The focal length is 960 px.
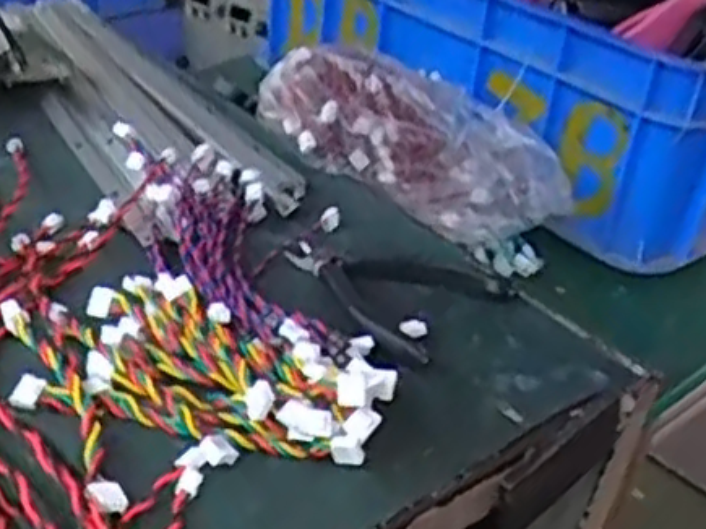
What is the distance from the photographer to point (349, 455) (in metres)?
0.505

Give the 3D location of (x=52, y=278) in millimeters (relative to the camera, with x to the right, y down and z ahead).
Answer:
(-198, 9, 634)

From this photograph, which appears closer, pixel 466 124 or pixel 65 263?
pixel 65 263

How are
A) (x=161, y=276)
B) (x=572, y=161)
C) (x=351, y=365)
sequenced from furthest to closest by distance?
(x=572, y=161), (x=161, y=276), (x=351, y=365)

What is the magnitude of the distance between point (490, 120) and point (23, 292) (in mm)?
427

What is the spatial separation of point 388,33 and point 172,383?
23.14 inches

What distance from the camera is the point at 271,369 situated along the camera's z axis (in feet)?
1.753

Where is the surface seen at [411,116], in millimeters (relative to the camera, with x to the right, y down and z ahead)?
(51, -129, 832)

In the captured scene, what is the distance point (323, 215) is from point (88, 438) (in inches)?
11.73

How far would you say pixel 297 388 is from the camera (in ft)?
1.668

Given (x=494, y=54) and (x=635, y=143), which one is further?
(x=494, y=54)

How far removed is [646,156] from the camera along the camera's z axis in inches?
31.91

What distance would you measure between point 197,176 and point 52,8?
408 mm

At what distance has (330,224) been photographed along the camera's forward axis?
73.4 cm

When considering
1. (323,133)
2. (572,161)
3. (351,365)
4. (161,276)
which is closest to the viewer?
(351,365)

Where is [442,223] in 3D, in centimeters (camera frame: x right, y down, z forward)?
(7.6, -3.5, 80.9)

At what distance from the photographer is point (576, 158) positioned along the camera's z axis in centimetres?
87.7

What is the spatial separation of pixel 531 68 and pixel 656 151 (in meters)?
0.140

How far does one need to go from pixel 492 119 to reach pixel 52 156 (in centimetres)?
36.8

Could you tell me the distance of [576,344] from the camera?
2.085ft

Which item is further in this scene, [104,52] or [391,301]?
[104,52]

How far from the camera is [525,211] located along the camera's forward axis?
2.707 feet

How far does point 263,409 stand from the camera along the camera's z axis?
50.4cm
